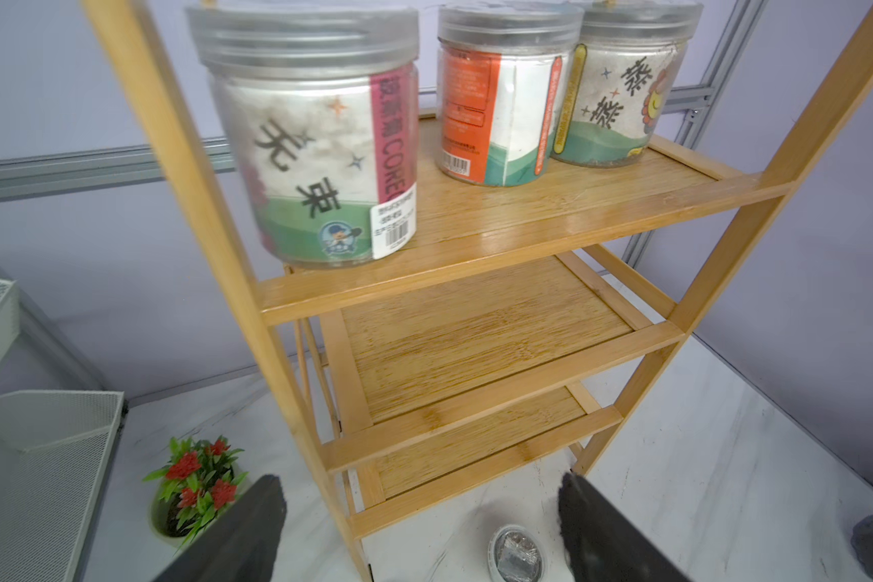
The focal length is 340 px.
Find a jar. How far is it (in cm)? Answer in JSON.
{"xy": [313, 72], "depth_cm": 10.8}
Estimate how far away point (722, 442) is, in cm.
58.0
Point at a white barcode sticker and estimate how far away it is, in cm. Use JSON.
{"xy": [394, 214], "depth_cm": 15.2}
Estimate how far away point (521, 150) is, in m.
0.213
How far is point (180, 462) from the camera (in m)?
0.386
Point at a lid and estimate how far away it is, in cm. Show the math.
Pixel: (255, 41)
Edge pixels: (193, 39), (418, 43)
Span in the image = sqrt((418 - 193)**2 + (43 - 39)**2) = 225 px
True span ~ 7.3 cm
Depth = focal length * true span / span in the image = 340 * 7.3 / 225 = 11.0 cm
